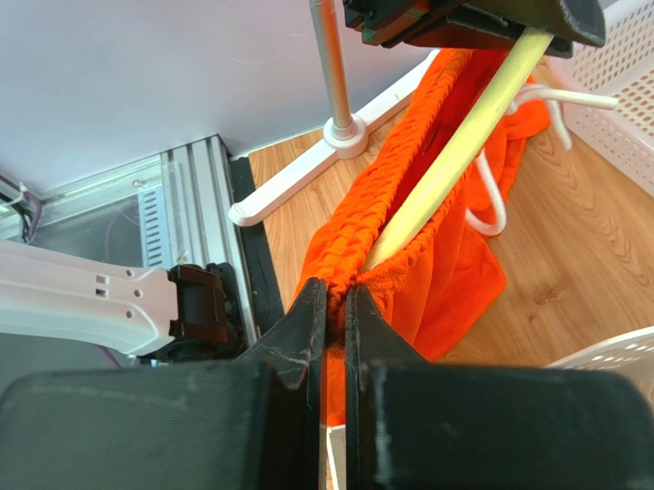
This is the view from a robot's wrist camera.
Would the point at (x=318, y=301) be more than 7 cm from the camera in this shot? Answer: yes
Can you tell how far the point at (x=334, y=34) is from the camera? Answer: 42.7 cm
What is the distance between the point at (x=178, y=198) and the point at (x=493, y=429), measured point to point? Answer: 63.2 cm
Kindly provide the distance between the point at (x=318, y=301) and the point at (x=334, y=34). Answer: 38.0 cm
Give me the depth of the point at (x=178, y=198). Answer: 61.9 cm
